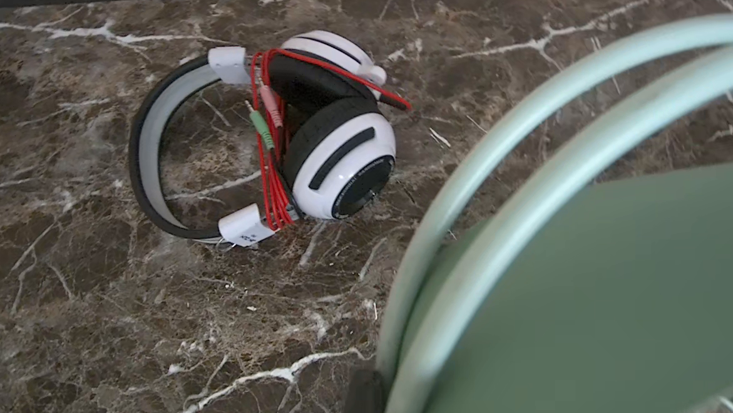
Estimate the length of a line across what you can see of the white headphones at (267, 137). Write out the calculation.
Physical size ≈ 15.0 cm
Endpoints: (241, 47), (292, 219)
Size in pixels = √((292 - 241)² + (219 - 47)²) = 179 px
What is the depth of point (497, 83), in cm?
44.7
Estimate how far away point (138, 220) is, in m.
0.373
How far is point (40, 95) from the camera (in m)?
0.411
